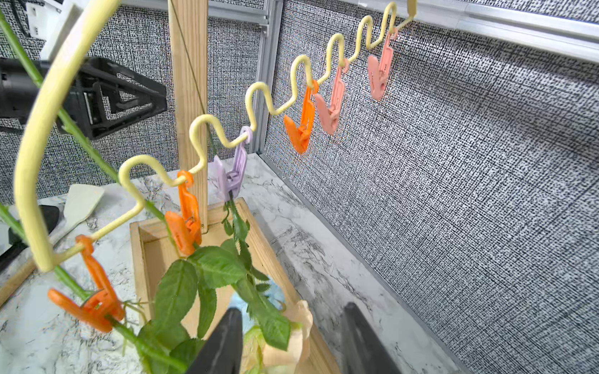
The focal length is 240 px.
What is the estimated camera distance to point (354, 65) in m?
0.53

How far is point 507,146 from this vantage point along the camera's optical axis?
350 millimetres

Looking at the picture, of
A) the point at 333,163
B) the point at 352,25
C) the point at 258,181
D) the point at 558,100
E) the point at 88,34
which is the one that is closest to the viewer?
the point at 88,34

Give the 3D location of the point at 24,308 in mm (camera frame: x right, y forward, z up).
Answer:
(-441, 367, -182)

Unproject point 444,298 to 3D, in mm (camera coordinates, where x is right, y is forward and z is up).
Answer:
(265, 452, -190)

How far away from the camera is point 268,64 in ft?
2.38

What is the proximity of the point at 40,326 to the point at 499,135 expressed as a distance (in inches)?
28.96

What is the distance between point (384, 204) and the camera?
52.6 cm

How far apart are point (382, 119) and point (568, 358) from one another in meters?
0.42

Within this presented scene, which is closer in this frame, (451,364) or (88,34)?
(88,34)

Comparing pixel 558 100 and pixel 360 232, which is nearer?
pixel 558 100

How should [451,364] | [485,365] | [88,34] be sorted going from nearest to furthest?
[88,34] < [485,365] < [451,364]

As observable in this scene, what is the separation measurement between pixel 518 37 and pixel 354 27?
0.30m

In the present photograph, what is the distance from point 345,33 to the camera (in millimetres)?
532

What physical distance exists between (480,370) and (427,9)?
553 mm

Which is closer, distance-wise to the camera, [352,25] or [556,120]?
[556,120]

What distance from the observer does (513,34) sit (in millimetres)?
300

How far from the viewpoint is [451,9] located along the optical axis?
34.8 cm

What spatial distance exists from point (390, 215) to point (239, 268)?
15.51 inches

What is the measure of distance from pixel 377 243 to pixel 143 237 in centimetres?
50.5

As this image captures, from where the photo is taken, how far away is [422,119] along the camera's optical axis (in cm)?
43.6

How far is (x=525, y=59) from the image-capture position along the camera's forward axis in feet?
1.05

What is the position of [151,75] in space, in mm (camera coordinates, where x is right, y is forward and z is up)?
(-371, 583, 259)
